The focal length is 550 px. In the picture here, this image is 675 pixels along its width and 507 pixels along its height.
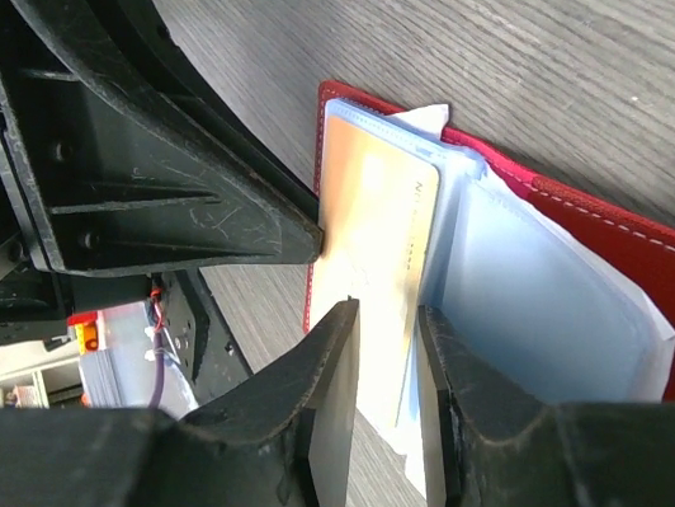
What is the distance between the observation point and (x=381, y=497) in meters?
0.209

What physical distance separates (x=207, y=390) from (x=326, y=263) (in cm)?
23.0

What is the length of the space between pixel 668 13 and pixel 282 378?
0.297ft

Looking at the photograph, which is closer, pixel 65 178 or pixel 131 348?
pixel 65 178

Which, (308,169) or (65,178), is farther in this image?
(308,169)

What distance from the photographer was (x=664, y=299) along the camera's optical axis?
0.096 metres

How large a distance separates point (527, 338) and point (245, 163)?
0.101m

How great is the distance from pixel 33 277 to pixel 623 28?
14.12 inches

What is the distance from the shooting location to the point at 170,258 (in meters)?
0.183

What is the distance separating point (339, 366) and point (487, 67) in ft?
0.250

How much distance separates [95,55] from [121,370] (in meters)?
0.640

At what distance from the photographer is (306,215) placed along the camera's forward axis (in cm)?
18.1

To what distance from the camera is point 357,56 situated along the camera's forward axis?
0.171 metres

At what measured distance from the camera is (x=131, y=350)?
636mm

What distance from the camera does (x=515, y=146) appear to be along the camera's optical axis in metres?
0.123

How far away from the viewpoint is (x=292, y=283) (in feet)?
0.804

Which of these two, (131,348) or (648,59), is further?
(131,348)

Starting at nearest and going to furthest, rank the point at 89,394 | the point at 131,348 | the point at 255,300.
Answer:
the point at 255,300 → the point at 131,348 → the point at 89,394

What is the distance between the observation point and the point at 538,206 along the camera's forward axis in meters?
0.117

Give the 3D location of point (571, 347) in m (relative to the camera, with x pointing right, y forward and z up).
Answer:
(0.047, 0.107, -0.019)

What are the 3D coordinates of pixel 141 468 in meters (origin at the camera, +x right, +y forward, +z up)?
(-0.013, 0.037, -0.014)

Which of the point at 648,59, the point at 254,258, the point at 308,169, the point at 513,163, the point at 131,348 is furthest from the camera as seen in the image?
the point at 131,348

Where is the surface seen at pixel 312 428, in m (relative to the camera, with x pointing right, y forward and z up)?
(-0.003, 0.081, -0.026)
